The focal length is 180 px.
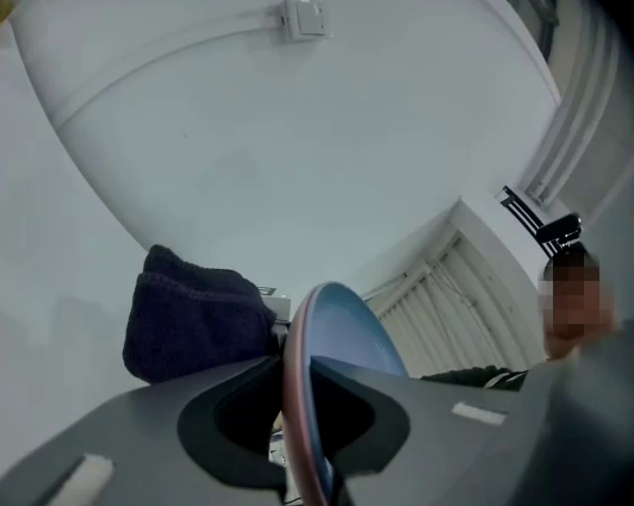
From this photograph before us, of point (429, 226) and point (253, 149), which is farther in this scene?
point (429, 226)

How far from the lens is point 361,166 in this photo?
58.6cm

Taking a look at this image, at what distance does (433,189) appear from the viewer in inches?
35.53

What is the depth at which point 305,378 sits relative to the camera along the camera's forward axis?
81 millimetres

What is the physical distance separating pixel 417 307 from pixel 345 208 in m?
2.139

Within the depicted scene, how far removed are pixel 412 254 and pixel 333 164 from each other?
1344mm

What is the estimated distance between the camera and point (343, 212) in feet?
2.363

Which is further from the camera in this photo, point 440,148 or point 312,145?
point 440,148

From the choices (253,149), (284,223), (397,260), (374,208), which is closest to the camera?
(253,149)

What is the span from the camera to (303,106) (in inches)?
14.51

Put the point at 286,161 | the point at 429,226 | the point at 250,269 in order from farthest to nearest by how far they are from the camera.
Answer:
the point at 429,226 > the point at 250,269 > the point at 286,161

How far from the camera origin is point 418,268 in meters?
1.812

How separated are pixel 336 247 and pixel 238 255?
1.549 feet

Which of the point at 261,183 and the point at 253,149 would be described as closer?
the point at 253,149

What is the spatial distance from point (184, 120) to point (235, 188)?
0.206m

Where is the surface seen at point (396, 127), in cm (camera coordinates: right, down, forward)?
(26.9, -41.0, 52.2)

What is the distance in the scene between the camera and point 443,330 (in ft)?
6.039

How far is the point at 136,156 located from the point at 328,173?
0.509 meters

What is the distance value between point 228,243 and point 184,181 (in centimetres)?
24.7

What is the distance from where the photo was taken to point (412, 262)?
1.783 meters

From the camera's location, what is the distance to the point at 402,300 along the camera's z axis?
97.46 inches

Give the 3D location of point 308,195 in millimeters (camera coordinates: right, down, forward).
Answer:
(-26, -186, 574)

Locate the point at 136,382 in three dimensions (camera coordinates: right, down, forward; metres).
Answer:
(-0.275, 0.202, 0.151)
